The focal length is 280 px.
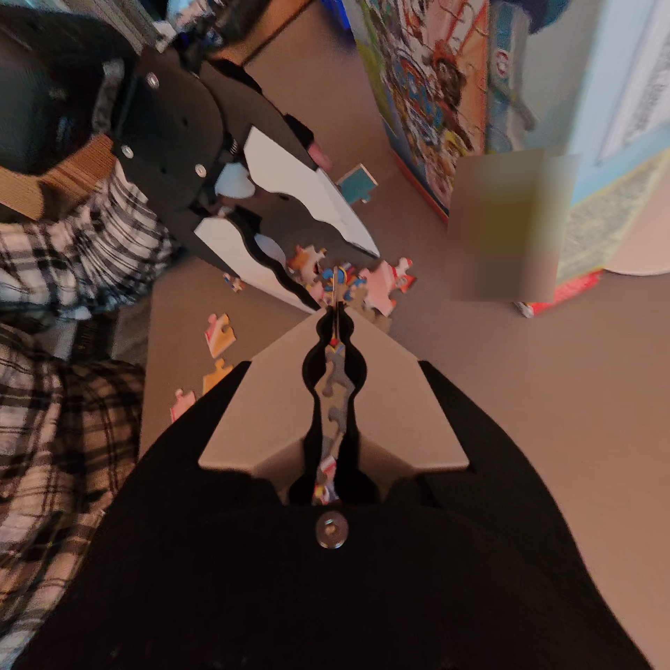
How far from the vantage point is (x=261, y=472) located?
63mm

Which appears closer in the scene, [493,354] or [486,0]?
[486,0]

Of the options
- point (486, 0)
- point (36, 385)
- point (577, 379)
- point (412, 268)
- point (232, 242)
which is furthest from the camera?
point (36, 385)

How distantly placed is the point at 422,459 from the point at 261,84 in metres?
0.585

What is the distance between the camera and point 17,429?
285 mm

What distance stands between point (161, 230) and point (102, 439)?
25.4cm

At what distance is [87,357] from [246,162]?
195.6 cm

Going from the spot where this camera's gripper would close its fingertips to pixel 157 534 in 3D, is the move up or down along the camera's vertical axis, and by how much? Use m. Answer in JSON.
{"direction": "down", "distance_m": 0.052}

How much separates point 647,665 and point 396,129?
25.1 cm

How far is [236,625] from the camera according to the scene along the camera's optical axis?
0.039 m

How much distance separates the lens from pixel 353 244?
0.185 meters

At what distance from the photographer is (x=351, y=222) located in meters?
0.179

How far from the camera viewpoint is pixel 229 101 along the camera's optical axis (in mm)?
149

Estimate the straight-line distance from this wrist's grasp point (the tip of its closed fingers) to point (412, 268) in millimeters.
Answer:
98

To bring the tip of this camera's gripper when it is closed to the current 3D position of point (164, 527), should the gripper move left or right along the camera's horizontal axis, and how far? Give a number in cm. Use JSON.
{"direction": "left", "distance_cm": 3.2}

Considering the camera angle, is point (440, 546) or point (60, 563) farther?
point (60, 563)

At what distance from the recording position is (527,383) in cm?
16.2

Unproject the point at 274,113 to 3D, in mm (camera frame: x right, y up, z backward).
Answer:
(-32, 118, -150)

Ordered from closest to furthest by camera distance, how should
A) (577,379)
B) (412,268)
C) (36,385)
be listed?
1. (577,379)
2. (412,268)
3. (36,385)

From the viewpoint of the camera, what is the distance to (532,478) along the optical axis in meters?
0.062

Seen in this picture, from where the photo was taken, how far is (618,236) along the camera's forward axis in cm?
12.2

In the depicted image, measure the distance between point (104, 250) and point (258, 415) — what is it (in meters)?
0.378

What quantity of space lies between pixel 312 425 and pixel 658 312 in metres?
0.192

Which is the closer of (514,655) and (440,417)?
(514,655)

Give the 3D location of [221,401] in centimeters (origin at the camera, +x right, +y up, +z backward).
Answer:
(-3.2, -1.9, -7.9)

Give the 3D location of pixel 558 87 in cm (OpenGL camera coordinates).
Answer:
(5.4, 6.0, -6.8)

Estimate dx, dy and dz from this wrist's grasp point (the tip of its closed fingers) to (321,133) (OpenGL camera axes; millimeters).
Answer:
(-17, 223, -180)
